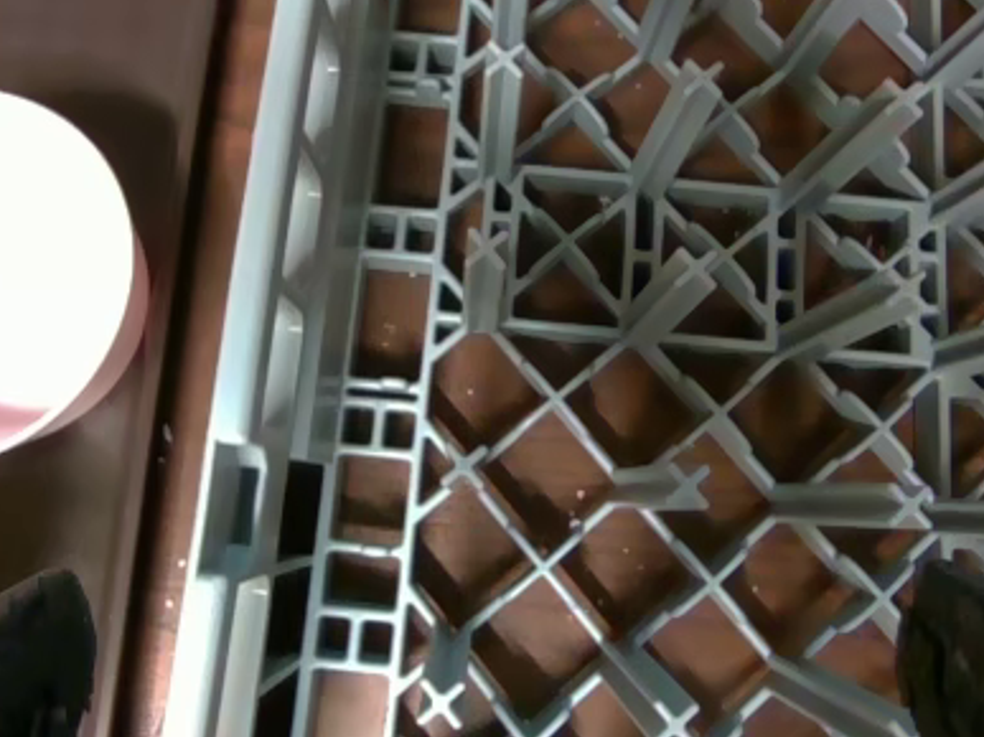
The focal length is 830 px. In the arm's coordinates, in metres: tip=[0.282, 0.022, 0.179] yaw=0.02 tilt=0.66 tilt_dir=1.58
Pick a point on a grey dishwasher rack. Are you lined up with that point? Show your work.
Grey dishwasher rack: pixel (746, 265)
Spot straight below the gripper: (479, 570)
Offset right in the picture ≈ 0.092 m
Offset up in the picture ≈ 0.103 m
Picture right, in the arm's axes = (cos(yaw), sin(yaw)) = (cos(0.02), sin(0.02)) = (1.000, 0.020)
Picture up, in the arm's axes = (-sin(yaw), cos(yaw)) = (-0.020, 1.000)
Move = offset right × picture right + offset up × picture up = 0.092 × (1.000, 0.020) + 0.103 × (-0.020, 1.000) = (0.090, 0.105) m
Goal = tip + move = (0.282, 0.022) + (0.090, 0.105) = (0.372, 0.127) m
Distance to move = √(0.090² + 0.105²) = 0.138 m
Lined up (within 0.02 m)? 0.138 ≥ 0.02, so no
